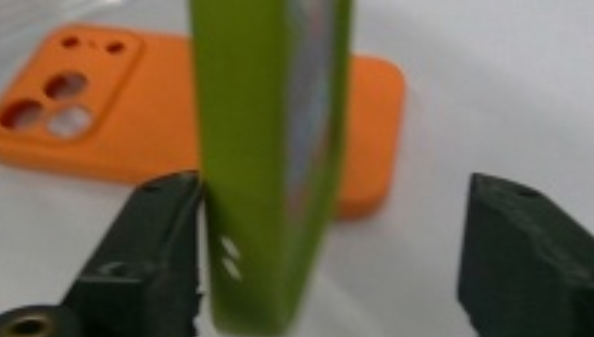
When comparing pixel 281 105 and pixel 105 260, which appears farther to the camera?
pixel 281 105

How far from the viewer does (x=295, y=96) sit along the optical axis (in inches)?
4.61

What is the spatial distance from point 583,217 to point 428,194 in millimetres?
51

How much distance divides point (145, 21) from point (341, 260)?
0.158m

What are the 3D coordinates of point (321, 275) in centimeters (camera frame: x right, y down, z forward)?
(0.8, 3.4, 20.0)

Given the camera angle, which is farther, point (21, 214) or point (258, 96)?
point (21, 214)

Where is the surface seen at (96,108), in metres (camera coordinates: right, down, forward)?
(-0.076, -0.023, 0.234)

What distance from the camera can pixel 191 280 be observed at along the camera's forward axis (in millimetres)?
89

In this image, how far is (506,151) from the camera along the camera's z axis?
0.761 feet

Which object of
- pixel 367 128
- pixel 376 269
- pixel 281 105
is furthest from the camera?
pixel 367 128

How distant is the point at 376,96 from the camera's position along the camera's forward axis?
0.771ft

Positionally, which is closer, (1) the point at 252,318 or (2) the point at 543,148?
(1) the point at 252,318

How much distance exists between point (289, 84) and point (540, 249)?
0.050m

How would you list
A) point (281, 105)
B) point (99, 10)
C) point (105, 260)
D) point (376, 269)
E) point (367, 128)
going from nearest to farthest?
point (105, 260) → point (281, 105) → point (376, 269) → point (367, 128) → point (99, 10)

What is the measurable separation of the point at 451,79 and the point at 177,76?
0.363 ft

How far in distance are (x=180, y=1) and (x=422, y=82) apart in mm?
125

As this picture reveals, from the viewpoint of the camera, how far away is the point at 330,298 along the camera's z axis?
19.4 cm

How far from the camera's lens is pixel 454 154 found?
23.2 cm

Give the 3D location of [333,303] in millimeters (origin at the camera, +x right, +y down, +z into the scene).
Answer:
(11, 42, 193)

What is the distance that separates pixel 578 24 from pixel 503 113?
7.1cm

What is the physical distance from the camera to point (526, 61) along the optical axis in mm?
265

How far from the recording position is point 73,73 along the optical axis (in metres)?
0.250

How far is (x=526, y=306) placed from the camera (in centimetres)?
8.0
